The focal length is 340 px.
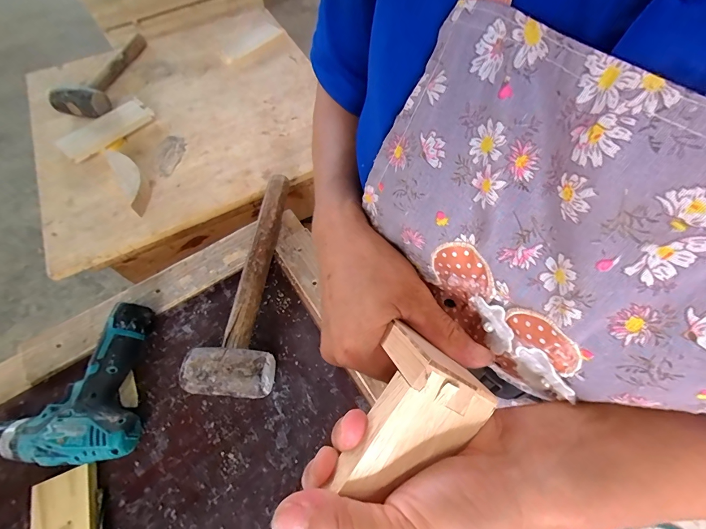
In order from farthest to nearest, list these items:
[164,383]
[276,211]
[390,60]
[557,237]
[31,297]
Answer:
1. [31,297]
2. [276,211]
3. [164,383]
4. [390,60]
5. [557,237]

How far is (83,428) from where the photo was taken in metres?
0.377

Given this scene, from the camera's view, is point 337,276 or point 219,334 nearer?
point 337,276

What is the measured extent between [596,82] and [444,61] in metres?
0.068

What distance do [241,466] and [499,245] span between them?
15.55 inches

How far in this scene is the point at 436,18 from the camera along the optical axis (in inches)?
6.60

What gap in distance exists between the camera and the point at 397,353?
6.73 inches

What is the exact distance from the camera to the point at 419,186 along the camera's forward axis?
0.187 metres

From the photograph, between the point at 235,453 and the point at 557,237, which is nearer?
the point at 557,237

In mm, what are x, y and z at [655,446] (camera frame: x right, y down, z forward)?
(140, 84, 155)

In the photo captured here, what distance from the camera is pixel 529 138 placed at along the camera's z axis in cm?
15.2

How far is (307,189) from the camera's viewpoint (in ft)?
2.276

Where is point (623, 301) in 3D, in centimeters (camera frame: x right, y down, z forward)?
(10.9, 1.5, 13.5)

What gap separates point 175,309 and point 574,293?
19.73 inches

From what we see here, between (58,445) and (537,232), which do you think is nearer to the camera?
(537,232)

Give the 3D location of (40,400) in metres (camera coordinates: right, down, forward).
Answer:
(-0.412, 0.179, 0.444)

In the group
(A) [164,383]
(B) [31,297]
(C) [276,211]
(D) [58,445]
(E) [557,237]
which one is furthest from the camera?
(B) [31,297]

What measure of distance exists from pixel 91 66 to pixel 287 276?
81.2cm

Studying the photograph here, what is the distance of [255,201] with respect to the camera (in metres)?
0.654

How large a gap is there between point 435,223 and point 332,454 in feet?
0.434

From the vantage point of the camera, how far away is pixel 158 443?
41.1 cm

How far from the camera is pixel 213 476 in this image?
1.289 ft

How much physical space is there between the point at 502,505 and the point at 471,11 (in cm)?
21.3
